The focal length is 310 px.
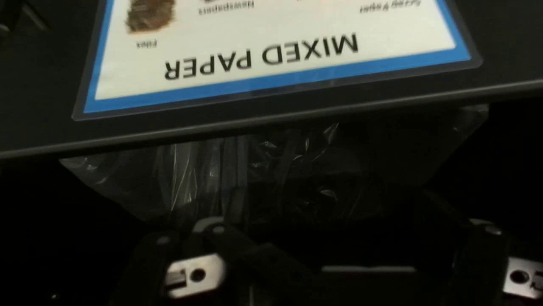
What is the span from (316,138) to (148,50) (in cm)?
40.0

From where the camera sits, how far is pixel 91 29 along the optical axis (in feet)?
0.887

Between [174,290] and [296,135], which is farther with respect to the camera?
[296,135]

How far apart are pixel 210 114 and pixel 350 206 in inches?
16.00

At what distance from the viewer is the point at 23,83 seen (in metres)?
0.252

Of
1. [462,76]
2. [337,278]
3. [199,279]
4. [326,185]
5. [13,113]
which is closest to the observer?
[337,278]

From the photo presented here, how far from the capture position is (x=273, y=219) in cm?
57.3

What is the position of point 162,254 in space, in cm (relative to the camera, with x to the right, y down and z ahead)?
(-3.5, 3.2, 9.9)

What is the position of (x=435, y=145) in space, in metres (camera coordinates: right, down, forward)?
(0.172, -0.009, 0.329)

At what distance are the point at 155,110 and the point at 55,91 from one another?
0.089 metres

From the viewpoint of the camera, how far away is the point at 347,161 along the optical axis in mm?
581

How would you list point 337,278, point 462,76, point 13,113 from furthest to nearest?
point 13,113
point 462,76
point 337,278

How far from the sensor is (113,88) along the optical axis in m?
0.239

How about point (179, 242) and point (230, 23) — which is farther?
point (230, 23)

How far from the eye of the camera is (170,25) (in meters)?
0.261

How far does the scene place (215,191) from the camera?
1.885 feet

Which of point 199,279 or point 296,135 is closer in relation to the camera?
point 199,279

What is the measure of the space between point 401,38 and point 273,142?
39.7 centimetres

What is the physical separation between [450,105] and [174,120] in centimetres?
19.3

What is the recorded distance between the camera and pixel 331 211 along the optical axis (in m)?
0.565

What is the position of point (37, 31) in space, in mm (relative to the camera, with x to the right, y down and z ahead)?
(-209, -110, 277)

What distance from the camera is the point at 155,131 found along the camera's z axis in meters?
0.220

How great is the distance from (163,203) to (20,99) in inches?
9.45
